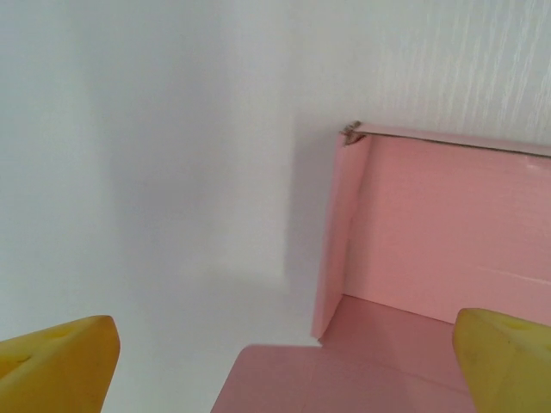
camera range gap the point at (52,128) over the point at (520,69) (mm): 105
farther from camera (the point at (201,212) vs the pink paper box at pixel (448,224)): point at (201,212)
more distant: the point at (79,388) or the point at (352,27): point at (352,27)
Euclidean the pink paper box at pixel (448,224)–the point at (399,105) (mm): 62
